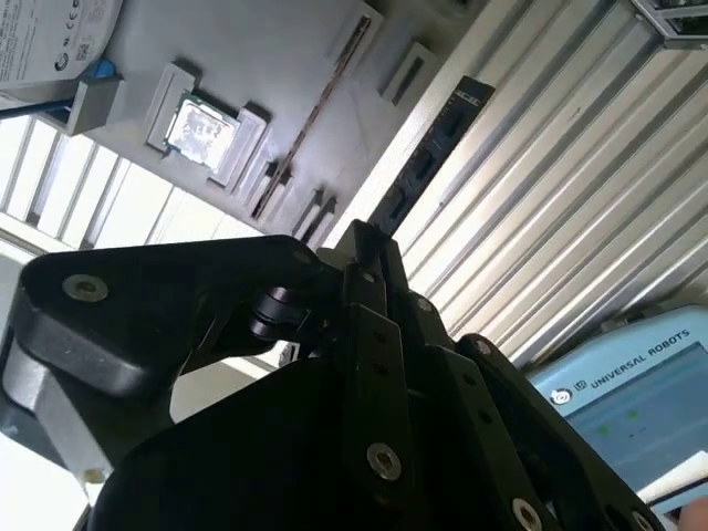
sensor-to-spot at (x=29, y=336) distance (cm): 6.6
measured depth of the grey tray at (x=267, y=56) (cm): 25.7
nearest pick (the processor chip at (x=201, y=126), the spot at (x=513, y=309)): processor chip at (x=201, y=126)
